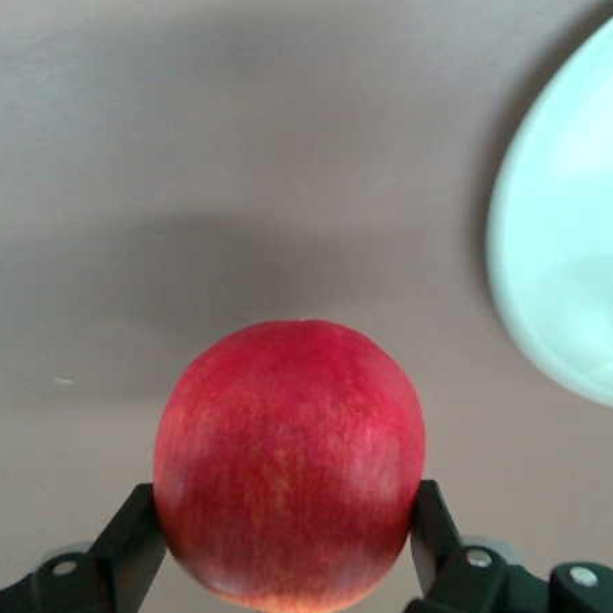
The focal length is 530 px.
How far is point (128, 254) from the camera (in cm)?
30.2
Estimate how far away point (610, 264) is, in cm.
27.1
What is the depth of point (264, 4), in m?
0.235
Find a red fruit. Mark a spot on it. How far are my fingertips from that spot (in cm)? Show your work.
Where the fingertips would meet: at (286, 499), depth: about 16.4 cm
Red fruit: at (288, 445), depth: about 11.7 cm
Ahead = object depth - fingertip depth = 11.7 - 16.4 = -4.7 cm
Right of the fingertips: about 0.4 cm
Down from the fingertips: about -2.9 cm
Distance = sqrt(ahead^2 + right^2 + down^2) = sqrt((-4.7)^2 + 0.4^2 + (-2.9)^2) = 5.5 cm
